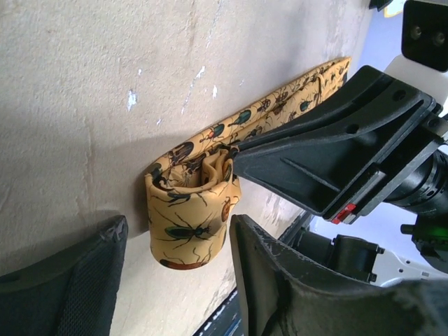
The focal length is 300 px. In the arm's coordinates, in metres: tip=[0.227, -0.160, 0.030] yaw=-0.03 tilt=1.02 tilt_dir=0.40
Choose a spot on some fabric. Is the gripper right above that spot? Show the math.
Fabric: at (185, 196)
Spot straight below the gripper: (184, 221)
Offset right in the picture ~ 0.000 m
Offset up in the picture ~ 0.016 m
Picture right, in the arm's axes = (cos(yaw), sin(yaw)) = (cos(-0.03), sin(-0.03)) = (1.000, -0.030)
Picture up, in the arm's axes = (-sin(yaw), cos(yaw)) = (0.030, 1.000)
Move = offset right * picture right + offset up * picture up = 0.000 * (1.000, -0.030) + 0.016 * (0.030, 1.000) = (0.000, 0.016) m
New position = tip + move = (0.227, -0.160) + (0.000, 0.016) = (0.227, -0.144) m
Length of the move = sqrt(0.000**2 + 0.016**2) = 0.016 m
Lined up (within 0.02 m)? 0.016 < 0.02, so yes
